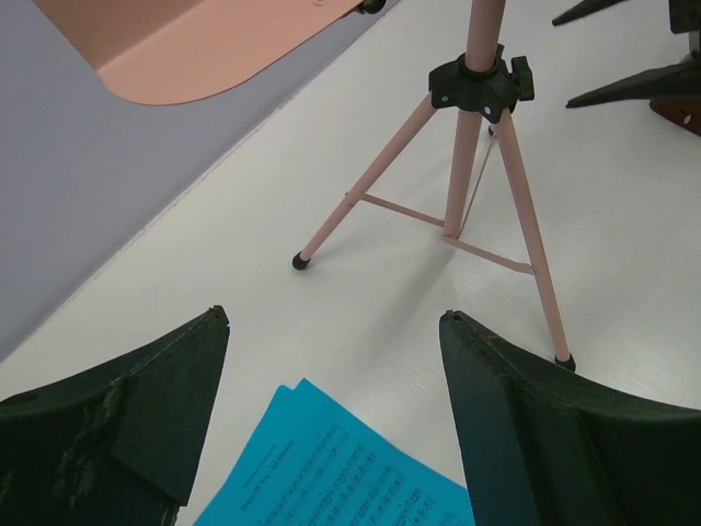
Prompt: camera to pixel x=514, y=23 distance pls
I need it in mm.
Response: around 681 millimetres

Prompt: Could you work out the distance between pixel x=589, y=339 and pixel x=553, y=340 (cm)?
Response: around 6.1 centimetres

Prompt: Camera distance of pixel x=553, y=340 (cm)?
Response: around 44.8 centimetres

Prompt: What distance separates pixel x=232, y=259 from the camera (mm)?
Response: around 578 millimetres

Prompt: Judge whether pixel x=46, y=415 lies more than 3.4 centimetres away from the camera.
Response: yes

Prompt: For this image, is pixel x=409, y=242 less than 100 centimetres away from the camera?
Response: yes

